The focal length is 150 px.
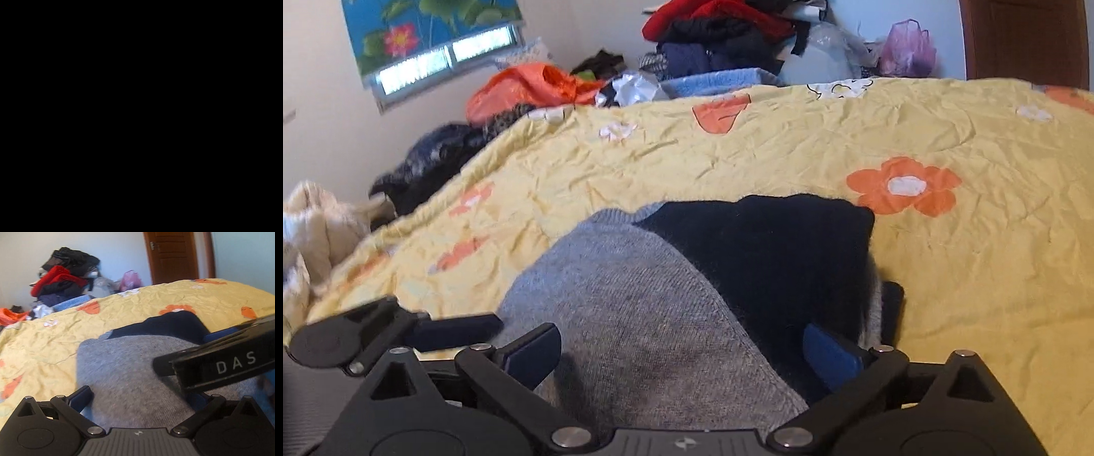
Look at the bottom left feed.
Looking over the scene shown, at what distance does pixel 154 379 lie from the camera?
0.428 ft

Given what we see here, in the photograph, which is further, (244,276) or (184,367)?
(244,276)

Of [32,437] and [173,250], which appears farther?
[173,250]

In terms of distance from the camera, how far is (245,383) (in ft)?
0.378

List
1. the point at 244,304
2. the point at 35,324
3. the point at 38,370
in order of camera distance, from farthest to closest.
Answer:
the point at 35,324 → the point at 244,304 → the point at 38,370

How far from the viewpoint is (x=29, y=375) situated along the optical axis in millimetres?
225

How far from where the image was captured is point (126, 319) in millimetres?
372

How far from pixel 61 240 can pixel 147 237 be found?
1.324 metres

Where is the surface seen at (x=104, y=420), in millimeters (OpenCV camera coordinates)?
(-26, 60, 103)

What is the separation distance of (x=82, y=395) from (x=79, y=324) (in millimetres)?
324

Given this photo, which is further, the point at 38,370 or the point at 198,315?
the point at 198,315

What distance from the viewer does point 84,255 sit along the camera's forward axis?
5.601 feet

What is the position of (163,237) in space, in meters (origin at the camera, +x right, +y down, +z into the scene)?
(0.401, -1.706, 1.840)

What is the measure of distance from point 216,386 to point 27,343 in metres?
0.484

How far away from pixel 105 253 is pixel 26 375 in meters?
2.197

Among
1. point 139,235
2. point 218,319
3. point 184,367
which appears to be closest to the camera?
point 184,367

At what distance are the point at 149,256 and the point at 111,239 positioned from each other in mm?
648

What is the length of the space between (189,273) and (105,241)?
1.473 m

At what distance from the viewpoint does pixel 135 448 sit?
1.84 inches

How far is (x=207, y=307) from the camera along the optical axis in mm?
351

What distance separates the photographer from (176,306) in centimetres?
38.6

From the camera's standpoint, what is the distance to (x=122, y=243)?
72.10 inches

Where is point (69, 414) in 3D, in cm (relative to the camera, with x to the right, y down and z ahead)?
(-3.9, 3.9, 6.9)
